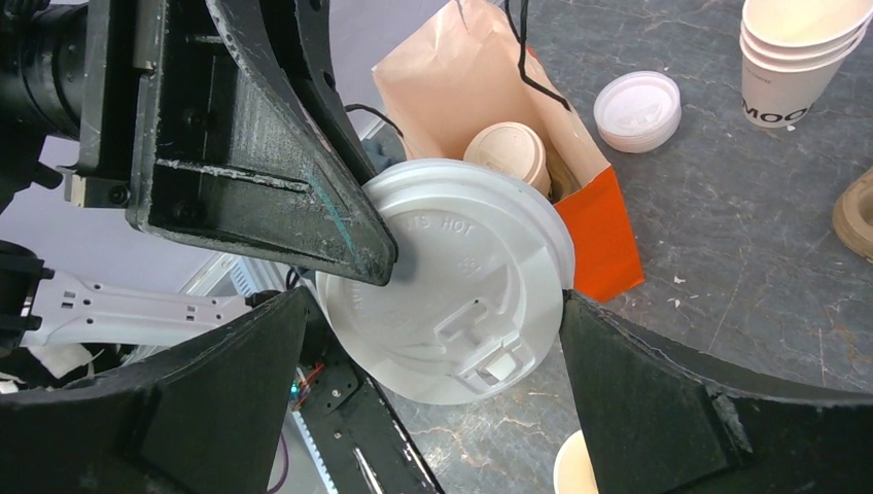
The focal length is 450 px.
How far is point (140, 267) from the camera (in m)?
0.77
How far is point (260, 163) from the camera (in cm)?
14.0
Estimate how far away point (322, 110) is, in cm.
15.1
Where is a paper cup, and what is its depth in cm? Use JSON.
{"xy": [783, 90], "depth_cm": 41.8}
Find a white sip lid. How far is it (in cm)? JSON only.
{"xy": [637, 103], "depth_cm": 51.6}
